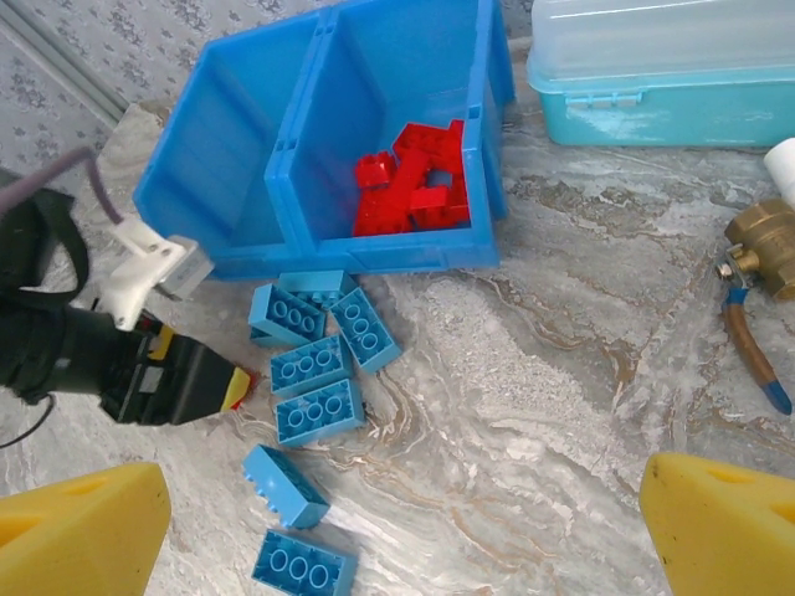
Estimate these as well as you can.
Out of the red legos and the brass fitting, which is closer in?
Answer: The brass fitting.
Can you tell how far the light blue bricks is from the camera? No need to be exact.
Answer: 38 centimetres.
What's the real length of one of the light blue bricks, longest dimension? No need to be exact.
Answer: 7 centimetres.
